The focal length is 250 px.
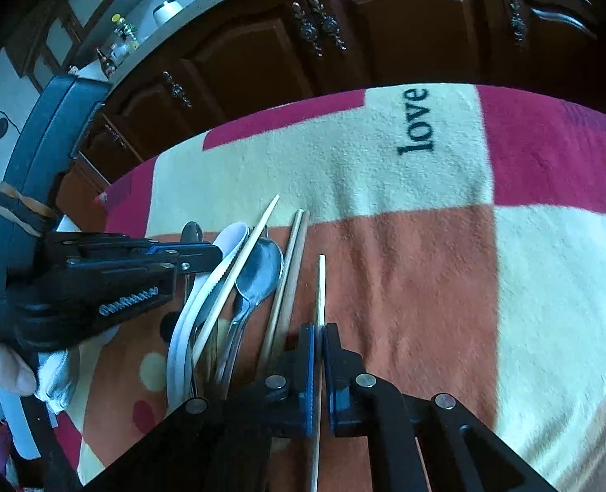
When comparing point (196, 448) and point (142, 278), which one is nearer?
point (196, 448)

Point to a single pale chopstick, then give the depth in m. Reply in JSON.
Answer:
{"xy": [320, 287], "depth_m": 0.139}

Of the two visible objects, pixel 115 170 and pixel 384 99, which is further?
pixel 115 170

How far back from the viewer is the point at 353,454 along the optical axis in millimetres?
89

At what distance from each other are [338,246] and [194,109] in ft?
2.32

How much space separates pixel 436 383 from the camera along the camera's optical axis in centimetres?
9.5

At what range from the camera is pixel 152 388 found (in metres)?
0.15

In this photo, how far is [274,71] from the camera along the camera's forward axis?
19.73 inches

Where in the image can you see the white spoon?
(224, 246)

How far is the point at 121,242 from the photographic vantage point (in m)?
0.14

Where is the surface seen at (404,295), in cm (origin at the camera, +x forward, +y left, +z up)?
(12.6, -5.4, -2.6)

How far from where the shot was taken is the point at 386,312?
0.12 m

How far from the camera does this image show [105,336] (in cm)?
20.0

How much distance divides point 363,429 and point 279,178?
0.18 m

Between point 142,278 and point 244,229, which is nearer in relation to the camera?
point 142,278

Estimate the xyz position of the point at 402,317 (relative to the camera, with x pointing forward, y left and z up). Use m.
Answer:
(0.121, -0.051, -0.036)

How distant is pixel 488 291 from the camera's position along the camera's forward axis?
108 mm

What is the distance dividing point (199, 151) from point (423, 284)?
23.8 cm

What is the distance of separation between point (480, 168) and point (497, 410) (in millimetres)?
138
